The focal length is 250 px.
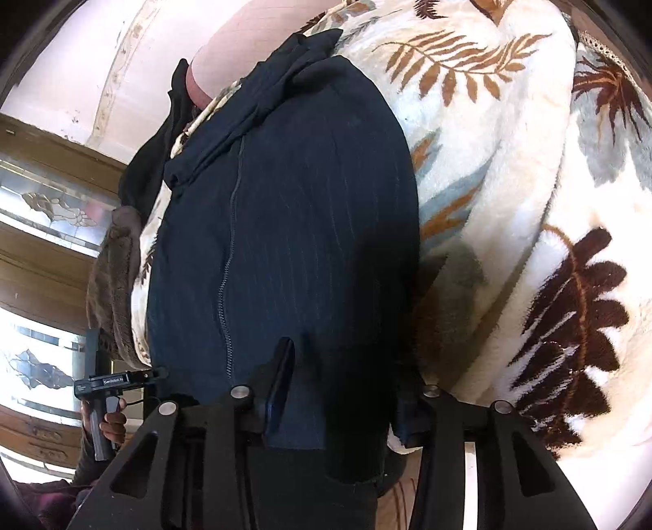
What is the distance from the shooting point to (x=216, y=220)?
24.5 cm

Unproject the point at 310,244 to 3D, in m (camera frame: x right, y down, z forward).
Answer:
(-0.011, -0.020, 0.146)

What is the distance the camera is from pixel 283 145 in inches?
7.55

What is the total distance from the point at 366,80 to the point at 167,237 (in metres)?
0.365

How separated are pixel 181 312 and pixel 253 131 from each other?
23.7 cm

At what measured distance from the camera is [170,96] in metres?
0.569

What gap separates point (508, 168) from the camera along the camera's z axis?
0.073 m

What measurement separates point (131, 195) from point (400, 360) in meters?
1.051

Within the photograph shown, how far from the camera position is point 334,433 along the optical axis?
110mm

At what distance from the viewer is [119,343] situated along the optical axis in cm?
46.3

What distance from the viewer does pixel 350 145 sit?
136 mm

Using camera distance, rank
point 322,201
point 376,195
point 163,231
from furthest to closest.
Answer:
point 163,231 → point 322,201 → point 376,195

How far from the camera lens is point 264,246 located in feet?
0.569

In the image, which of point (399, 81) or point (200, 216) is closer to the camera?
point (399, 81)

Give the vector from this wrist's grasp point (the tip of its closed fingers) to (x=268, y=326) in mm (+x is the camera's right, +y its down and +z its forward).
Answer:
(-42, -6, 33)

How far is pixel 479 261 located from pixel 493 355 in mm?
36

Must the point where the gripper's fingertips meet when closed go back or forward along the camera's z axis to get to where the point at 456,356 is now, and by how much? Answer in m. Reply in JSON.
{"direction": "back", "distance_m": 0.042}

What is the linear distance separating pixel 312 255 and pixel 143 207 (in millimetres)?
886

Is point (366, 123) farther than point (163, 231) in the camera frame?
No

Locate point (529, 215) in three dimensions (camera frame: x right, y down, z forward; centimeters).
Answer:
(7.2, -2.3, 6.8)

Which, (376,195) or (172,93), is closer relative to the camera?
(376,195)

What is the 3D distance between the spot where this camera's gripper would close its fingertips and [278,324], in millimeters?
44

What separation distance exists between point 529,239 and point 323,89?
205 mm

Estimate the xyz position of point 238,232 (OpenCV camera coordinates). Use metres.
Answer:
(-0.078, -0.041, 0.202)

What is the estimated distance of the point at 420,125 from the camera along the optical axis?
0.391 ft

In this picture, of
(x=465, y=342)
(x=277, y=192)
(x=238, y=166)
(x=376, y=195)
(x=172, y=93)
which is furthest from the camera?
(x=172, y=93)

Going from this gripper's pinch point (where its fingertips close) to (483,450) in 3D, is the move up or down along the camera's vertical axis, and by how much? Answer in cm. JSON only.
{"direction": "down", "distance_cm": 1.8}
